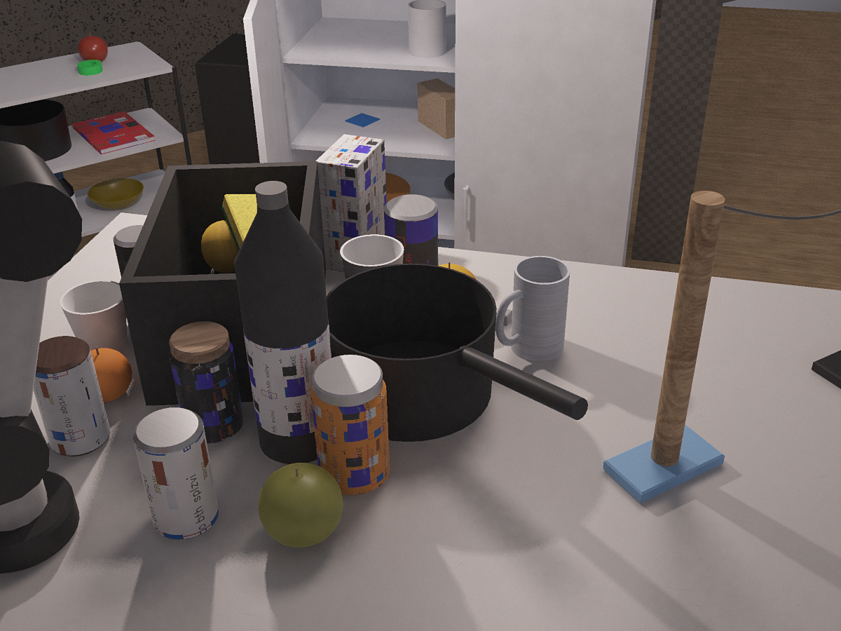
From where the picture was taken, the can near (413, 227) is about 1.30 m away.
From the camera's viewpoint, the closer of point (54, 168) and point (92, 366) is point (92, 366).
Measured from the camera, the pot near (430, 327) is 1.22 m away.
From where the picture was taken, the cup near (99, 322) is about 1.18 m away.
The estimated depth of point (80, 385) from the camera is 1.02 m.
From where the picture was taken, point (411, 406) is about 1.05 m away.
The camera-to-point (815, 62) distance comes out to 4.37 m.
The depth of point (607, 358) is 1.21 m.
